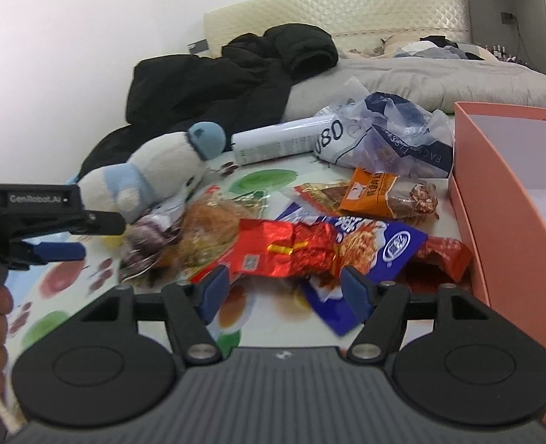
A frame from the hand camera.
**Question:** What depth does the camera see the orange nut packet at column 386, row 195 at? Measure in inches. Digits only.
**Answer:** 10.6

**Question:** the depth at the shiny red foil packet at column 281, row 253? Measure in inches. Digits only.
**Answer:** 9.8

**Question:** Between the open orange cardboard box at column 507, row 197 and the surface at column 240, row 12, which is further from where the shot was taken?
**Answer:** surface at column 240, row 12

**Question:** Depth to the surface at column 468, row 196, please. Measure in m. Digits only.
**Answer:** 0.221

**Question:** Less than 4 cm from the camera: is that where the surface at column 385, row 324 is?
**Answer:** No.

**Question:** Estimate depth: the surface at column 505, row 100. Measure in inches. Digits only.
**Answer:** 16.8

